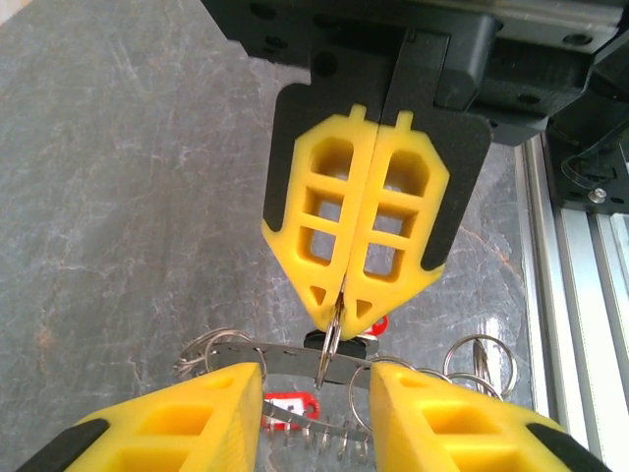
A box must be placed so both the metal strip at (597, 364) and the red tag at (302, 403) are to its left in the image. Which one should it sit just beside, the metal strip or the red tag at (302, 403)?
The metal strip.
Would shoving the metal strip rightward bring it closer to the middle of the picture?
No.
